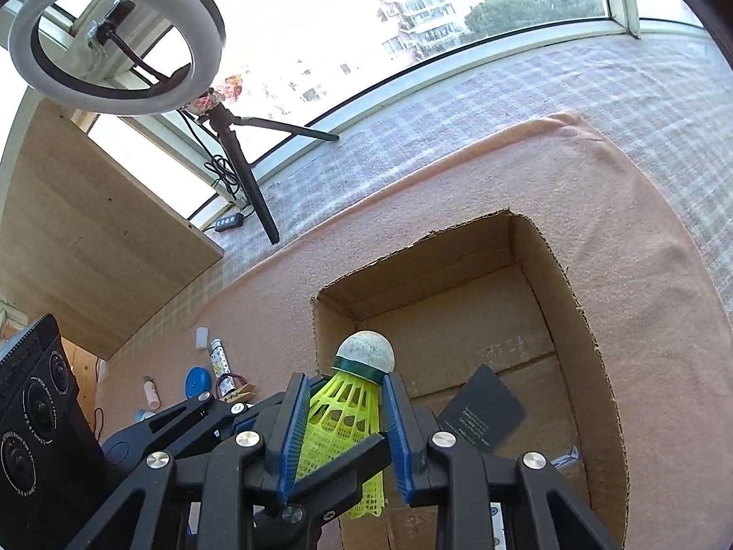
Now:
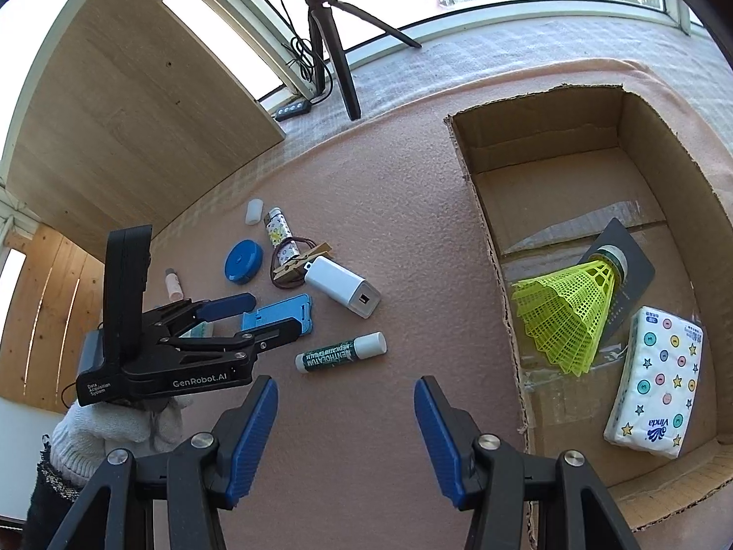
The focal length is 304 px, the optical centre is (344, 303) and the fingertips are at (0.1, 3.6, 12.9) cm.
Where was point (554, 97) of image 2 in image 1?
[421, 248]
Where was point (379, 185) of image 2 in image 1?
[288, 327]
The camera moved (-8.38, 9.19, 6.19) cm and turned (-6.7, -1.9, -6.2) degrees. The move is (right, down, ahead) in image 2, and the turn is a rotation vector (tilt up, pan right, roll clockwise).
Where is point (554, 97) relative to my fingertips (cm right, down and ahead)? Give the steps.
Same point in image 1: (421, 248)
Lens distortion: too large to triangulate
Depth by eye ≈ 14.1 cm
Right of the camera ≈ 15.1 cm
Down from the camera ≈ -14.8 cm
Offset = (right, down, depth) - fingertips = (15.1, -14.8, 14.1) - (0.1, 3.6, 12.9) = (15.0, -18.4, 1.2) cm
Would the fingertips close on that exact spot? no
